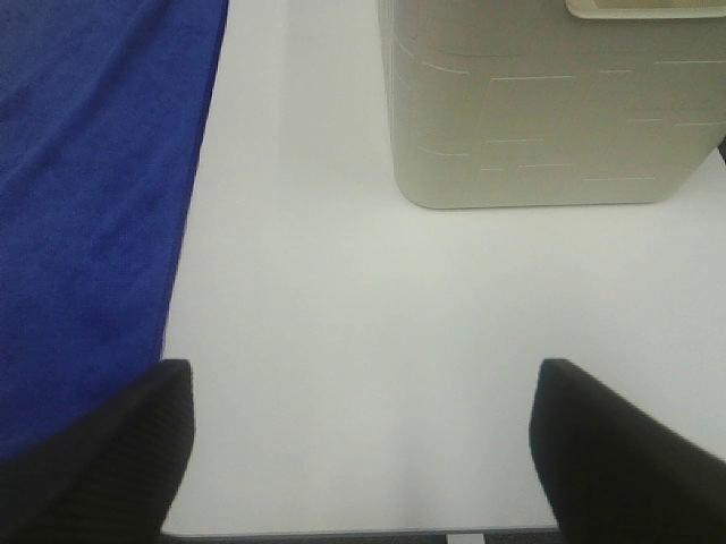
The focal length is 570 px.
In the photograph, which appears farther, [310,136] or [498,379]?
[310,136]

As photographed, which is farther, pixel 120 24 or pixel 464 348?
pixel 120 24

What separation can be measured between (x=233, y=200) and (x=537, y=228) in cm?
22.4

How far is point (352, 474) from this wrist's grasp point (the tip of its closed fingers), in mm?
215

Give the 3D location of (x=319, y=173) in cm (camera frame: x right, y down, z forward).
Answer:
(-3.4, -6.1, 43.9)

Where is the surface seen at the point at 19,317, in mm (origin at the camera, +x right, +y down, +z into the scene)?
(-217, 41, 362)

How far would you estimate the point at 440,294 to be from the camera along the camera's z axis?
0.381 meters

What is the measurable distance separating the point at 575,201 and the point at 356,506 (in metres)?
0.260

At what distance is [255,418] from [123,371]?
87 mm

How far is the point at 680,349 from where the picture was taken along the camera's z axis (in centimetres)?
36.2

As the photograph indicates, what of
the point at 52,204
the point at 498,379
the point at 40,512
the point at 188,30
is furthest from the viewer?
the point at 188,30

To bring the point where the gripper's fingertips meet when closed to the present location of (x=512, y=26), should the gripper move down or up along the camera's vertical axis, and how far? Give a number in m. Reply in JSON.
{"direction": "up", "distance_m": 0.141}

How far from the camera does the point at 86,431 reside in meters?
0.086

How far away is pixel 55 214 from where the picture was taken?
1.341 ft

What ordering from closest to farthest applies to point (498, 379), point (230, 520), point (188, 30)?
point (230, 520) → point (498, 379) → point (188, 30)

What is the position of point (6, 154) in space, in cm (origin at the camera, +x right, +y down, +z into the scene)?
(-27.4, -7.5, 44.0)

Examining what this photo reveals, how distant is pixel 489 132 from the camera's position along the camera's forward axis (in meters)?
0.346

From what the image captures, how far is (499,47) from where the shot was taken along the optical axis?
28.9cm

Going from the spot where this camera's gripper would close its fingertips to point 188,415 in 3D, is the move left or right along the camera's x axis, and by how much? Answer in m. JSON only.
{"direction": "left", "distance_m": 0.036}

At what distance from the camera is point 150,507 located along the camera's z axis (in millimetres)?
98

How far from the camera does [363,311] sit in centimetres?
37.2

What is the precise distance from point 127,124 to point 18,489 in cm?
43.8

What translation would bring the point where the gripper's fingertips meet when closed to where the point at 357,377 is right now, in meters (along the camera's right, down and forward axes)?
(-0.003, 0.045, 0.226)

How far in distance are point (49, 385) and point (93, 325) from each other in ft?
0.139

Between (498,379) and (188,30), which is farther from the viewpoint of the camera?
(188,30)

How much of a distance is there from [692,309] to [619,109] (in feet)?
0.481

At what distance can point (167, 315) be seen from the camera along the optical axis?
366 millimetres
